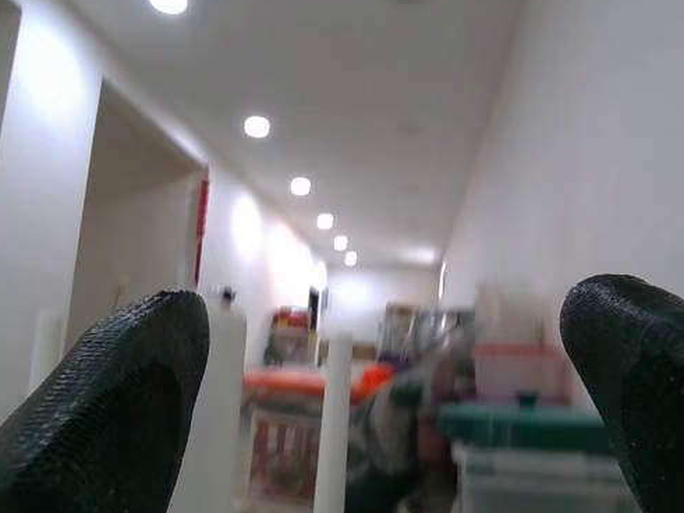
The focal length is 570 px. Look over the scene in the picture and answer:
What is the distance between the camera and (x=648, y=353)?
74mm

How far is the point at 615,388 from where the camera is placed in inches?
3.25

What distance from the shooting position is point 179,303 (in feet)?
0.29

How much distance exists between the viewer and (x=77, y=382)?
2.60 inches

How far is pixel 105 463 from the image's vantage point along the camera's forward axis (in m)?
0.06

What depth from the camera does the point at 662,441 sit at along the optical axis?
0.236 ft

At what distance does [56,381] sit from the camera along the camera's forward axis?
0.07m

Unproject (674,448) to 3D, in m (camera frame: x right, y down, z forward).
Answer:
(0.041, 0.024, 0.070)

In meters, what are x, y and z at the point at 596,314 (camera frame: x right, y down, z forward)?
(0.040, 0.009, 0.088)

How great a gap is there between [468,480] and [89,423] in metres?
0.88

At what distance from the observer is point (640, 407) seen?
7.6cm

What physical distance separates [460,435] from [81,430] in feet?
3.04

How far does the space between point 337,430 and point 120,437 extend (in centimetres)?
45.3

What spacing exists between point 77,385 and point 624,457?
0.247 ft

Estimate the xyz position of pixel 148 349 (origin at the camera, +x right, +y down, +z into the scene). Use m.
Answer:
(-0.025, 0.012, 0.075)

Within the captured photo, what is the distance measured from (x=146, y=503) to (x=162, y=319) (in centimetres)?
2.4

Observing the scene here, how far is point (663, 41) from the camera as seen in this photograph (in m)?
0.88
